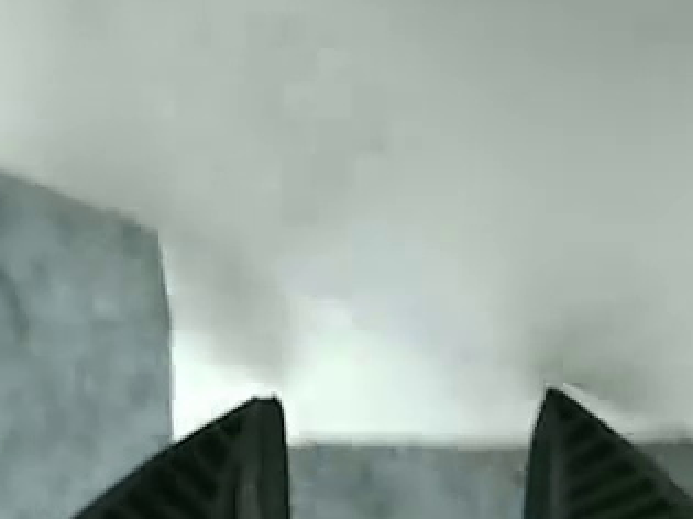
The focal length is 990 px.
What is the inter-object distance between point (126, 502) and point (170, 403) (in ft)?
0.134

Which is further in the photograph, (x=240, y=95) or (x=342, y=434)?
(x=342, y=434)

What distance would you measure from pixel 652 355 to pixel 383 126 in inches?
2.11

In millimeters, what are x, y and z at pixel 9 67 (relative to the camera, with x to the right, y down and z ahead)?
(-42, -24, 124)

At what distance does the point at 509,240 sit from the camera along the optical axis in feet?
0.451

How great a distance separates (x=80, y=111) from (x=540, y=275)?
2.61 inches

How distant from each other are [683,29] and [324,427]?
7.5 centimetres

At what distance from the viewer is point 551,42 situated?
126mm

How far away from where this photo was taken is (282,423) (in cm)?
12.5

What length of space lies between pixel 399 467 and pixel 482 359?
0.074 feet

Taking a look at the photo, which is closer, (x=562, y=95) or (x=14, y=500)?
(x=562, y=95)

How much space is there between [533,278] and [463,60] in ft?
0.109

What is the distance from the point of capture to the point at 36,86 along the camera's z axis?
4.94 inches

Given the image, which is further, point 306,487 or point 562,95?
point 306,487

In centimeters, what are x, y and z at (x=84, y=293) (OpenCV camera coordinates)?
(-3.6, 0.5, 13.8)

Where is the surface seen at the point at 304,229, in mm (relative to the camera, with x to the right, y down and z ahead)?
(-6, -4, 135)

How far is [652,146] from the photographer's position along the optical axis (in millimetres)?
132

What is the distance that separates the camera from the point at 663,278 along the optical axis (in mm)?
141

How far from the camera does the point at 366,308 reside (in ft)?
0.462

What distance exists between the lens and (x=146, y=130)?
129 mm

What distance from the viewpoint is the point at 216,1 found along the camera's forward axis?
12.2cm
